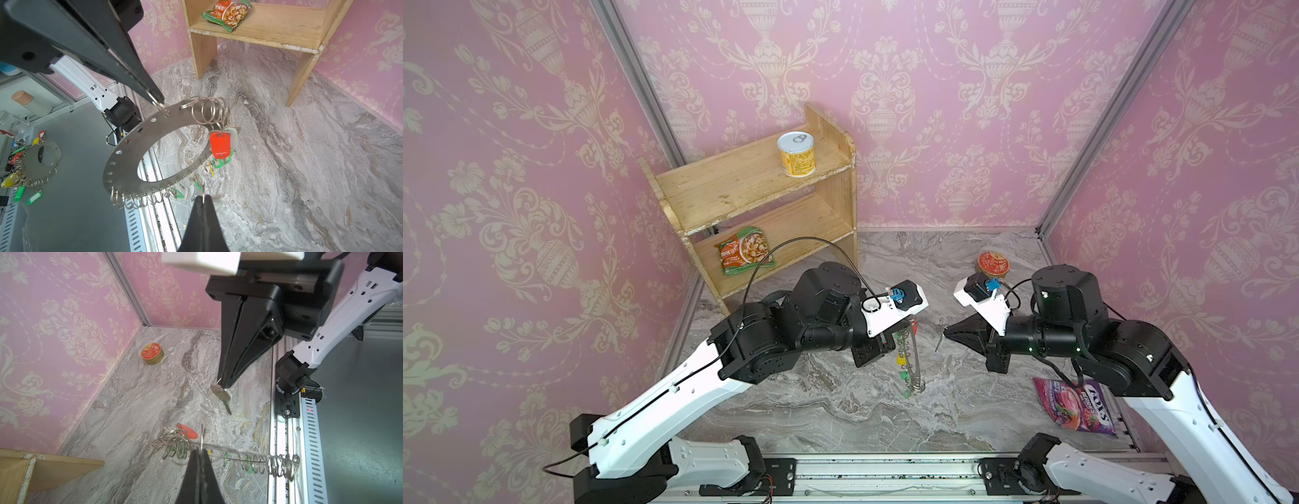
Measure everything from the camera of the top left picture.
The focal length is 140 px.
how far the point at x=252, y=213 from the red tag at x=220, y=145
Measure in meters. About 0.326 metres.
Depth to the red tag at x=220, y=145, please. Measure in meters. About 0.151 metres.
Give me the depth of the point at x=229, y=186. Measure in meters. About 0.418 metres.
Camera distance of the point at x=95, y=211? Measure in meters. About 0.430 metres.
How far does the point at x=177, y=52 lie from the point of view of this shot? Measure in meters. About 0.761 metres.
